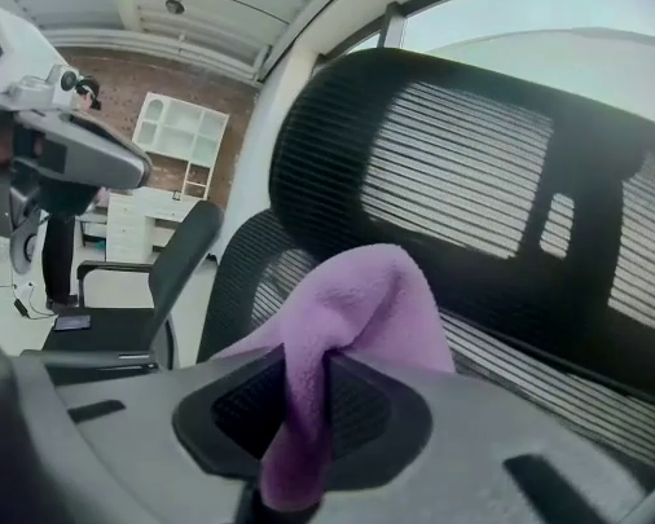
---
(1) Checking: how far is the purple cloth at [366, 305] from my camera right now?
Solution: 0.3 ft
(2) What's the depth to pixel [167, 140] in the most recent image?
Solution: 5.1 ft
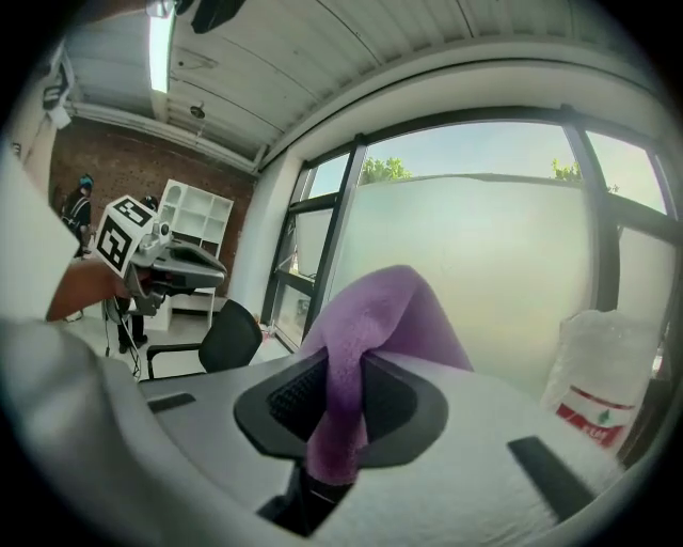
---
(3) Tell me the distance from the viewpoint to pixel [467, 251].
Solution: 2.3 ft
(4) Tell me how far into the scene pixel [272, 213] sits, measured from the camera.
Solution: 5.9 ft
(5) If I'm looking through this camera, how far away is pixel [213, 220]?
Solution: 6.5 ft
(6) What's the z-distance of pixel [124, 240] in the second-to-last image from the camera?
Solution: 4.8 ft
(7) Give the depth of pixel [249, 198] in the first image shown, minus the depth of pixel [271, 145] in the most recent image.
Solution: -1.5 ft
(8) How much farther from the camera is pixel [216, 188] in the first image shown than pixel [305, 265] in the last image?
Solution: 1.9 ft
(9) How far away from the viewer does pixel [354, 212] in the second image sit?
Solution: 4.2 ft
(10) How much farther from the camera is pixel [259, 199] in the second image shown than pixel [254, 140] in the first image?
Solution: 1.4 ft
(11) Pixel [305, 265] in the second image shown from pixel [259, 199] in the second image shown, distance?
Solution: 4.4 ft
